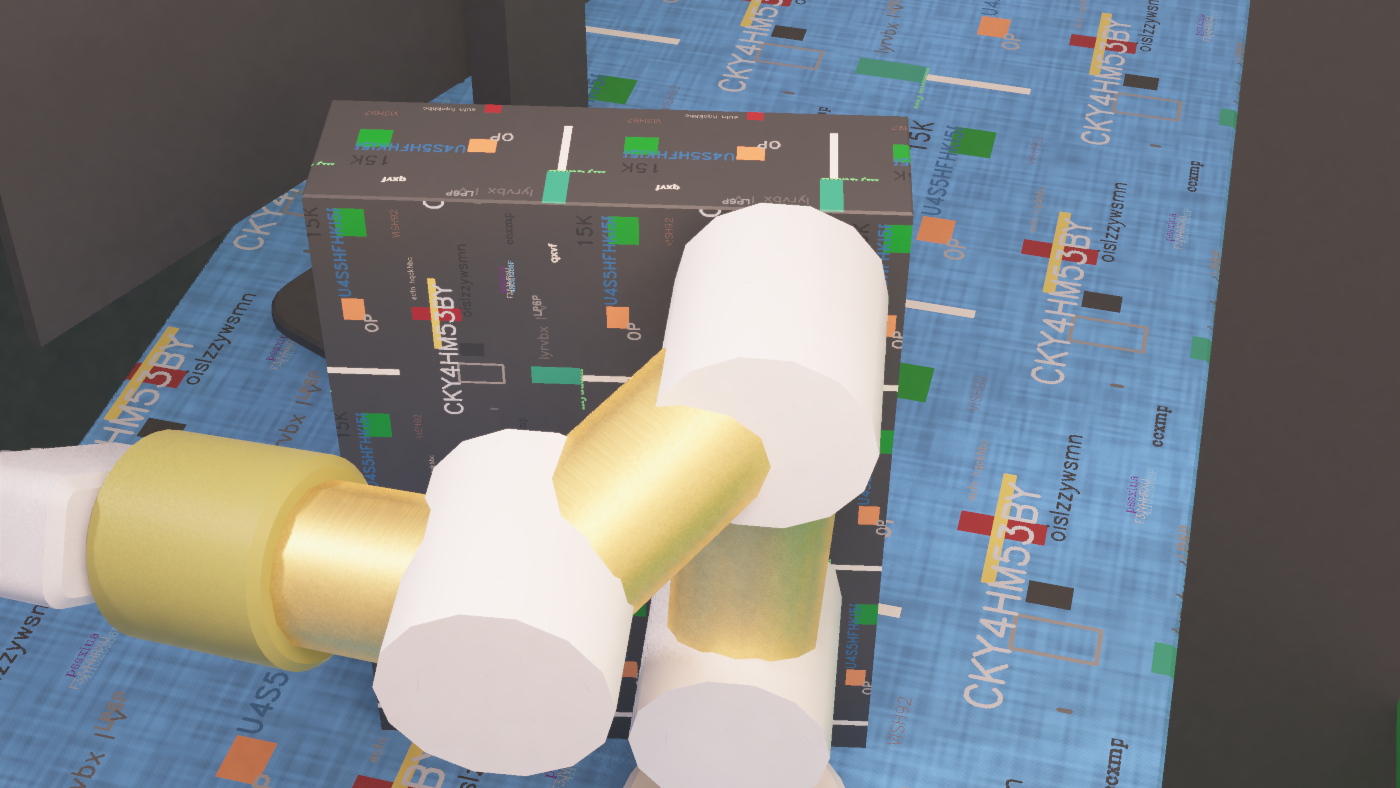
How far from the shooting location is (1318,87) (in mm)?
2869

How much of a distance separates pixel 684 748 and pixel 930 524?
0.913 feet

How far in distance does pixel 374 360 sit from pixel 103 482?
117 mm

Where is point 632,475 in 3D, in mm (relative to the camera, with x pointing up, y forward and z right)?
(-24, 607, -20)

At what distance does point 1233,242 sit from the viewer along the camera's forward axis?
2.605m

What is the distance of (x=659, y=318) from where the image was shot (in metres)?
0.720

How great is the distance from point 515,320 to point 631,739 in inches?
5.93

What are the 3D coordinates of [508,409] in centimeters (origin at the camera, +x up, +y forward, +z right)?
(-0.6, 75.1, -6.9)

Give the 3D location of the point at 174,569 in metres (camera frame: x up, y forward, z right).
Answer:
(-0.053, 0.631, -0.159)

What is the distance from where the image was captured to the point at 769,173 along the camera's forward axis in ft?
2.304

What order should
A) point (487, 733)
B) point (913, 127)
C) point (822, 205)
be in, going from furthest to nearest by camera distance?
point (913, 127), point (822, 205), point (487, 733)

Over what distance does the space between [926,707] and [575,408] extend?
0.234 meters

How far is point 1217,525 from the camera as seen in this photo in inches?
87.85

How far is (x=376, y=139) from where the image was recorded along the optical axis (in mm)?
716

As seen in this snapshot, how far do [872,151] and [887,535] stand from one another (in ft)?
0.959

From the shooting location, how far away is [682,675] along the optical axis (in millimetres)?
704

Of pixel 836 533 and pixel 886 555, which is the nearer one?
pixel 836 533

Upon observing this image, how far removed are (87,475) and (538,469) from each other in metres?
0.149

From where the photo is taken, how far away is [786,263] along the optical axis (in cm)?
63.4

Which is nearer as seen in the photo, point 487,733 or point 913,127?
point 487,733

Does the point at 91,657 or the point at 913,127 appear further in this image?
the point at 913,127

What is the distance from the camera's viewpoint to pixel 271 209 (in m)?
1.149

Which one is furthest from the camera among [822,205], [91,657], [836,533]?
[91,657]
